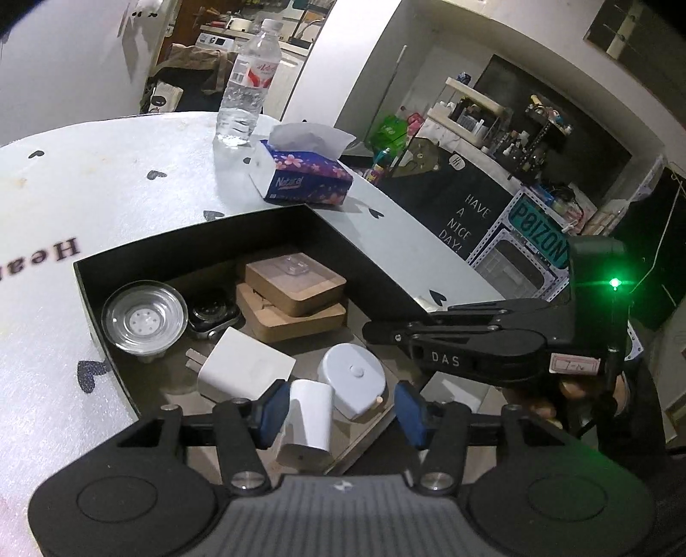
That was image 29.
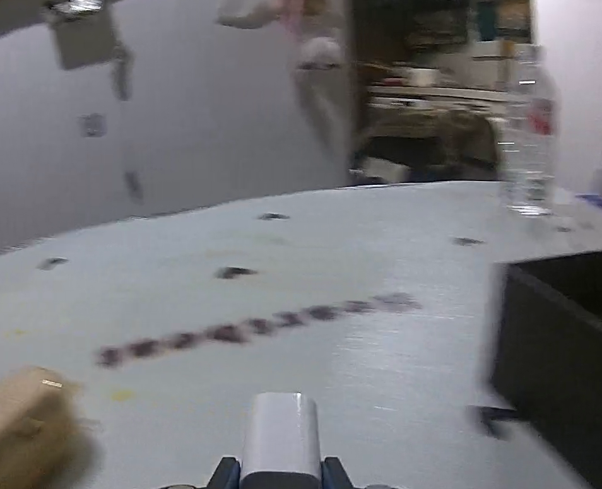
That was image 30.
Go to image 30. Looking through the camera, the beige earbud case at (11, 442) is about 0.156 meters away.
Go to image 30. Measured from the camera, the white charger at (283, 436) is 0.128 meters away.
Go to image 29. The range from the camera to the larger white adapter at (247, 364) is 0.187 meters.
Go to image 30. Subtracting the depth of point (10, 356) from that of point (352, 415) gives -0.067 meters.
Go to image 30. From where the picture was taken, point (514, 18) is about 1.909 meters away.
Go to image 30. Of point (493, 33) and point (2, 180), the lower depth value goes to point (2, 180).
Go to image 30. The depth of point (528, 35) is 1.847 meters.
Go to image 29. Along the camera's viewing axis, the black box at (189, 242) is 0.197 meters out.
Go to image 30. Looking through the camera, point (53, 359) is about 0.277 meters away.
